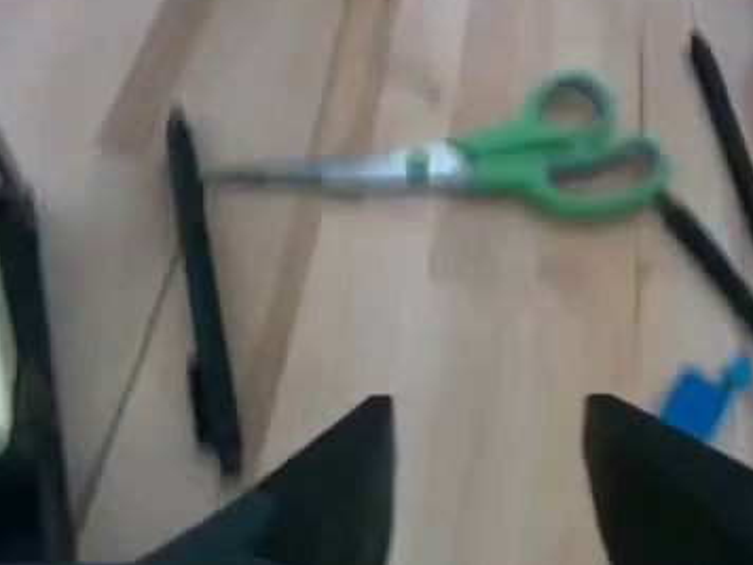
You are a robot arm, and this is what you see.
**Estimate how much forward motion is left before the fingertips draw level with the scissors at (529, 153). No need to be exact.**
20 cm

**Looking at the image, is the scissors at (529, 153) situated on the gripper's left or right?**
right

